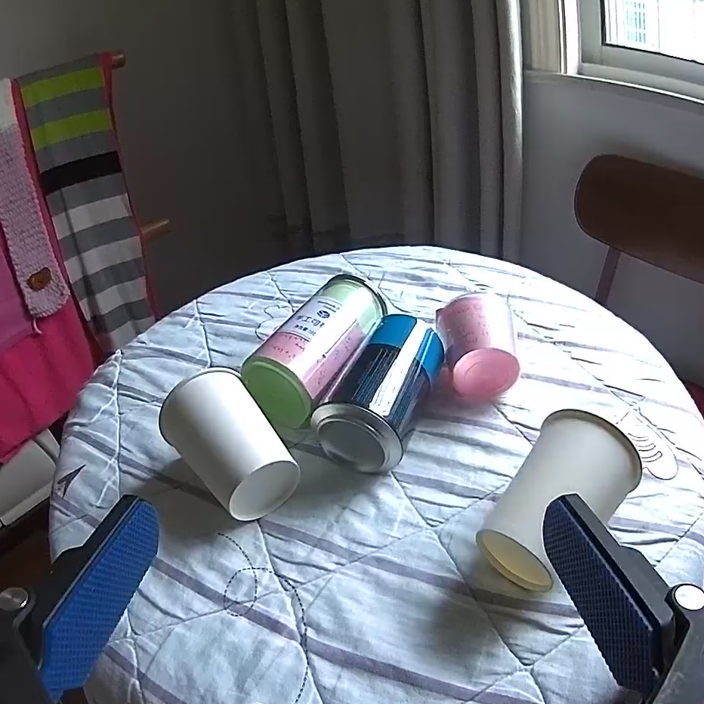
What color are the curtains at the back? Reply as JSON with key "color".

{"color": "gray"}

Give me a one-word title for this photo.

Tabletop

Tell me how long the pink cup at <479, 342> is, end to end. Answer in millimetres. Digits only.

89

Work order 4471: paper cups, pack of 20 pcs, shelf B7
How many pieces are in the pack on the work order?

20 pcs

what is distance of the green-pink can at <317, 339> to the camera
Answer in millimetres. Digits only.

348

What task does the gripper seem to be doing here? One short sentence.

It seems to be about to pick up or sort the items lying on the table.

What's the depth of the pink cup at <479, 342> in this frame in millimetres? Digits only.

338

